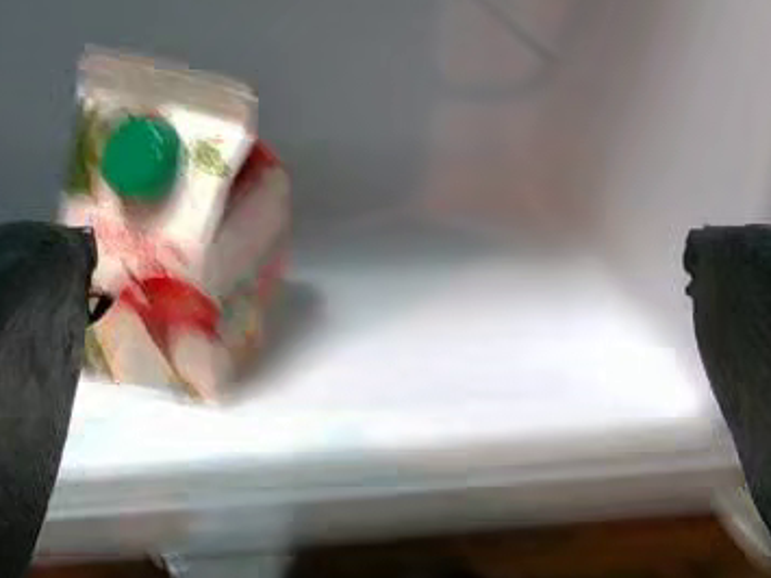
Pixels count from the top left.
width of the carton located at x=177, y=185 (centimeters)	8.9
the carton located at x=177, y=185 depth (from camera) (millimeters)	299
